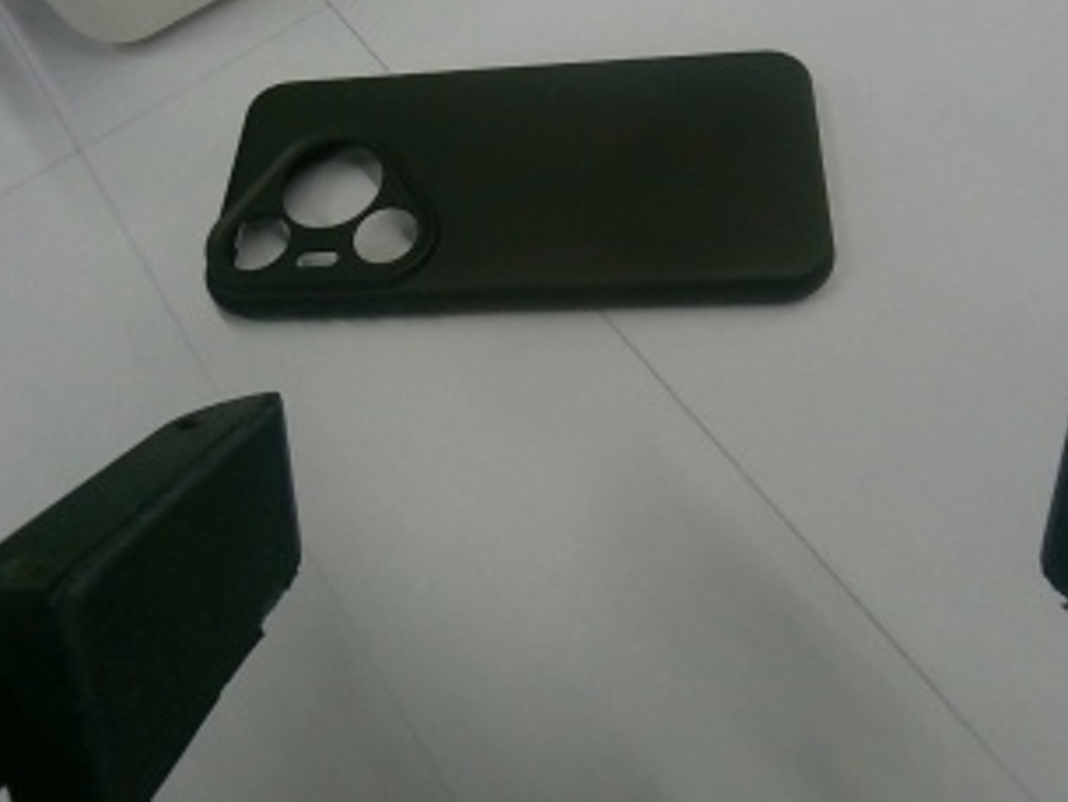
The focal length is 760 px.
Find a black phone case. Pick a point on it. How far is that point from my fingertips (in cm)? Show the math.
Where the fingertips would meet: at (657, 425), depth: about 11.2 cm
Black phone case: at (534, 180), depth: about 20.4 cm
Ahead = object depth - fingertip depth = 20.4 - 11.2 = 9.2 cm
Right of the fingertips: about -2.6 cm
Down from the fingertips: about -6.0 cm
Straight-line distance = sqrt(ahead^2 + right^2 + down^2) = sqrt(9.2^2 + (-2.6)^2 + (-6.0)^2) = 11.3 cm
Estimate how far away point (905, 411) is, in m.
0.18
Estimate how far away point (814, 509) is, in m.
0.17
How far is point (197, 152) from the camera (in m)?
0.23
